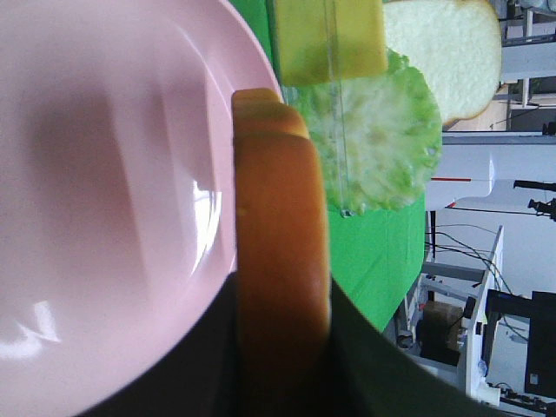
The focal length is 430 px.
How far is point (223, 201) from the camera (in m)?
0.247
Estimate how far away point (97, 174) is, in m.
0.179
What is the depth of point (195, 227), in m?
0.230
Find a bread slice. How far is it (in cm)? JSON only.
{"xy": [281, 208], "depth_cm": 8.1}
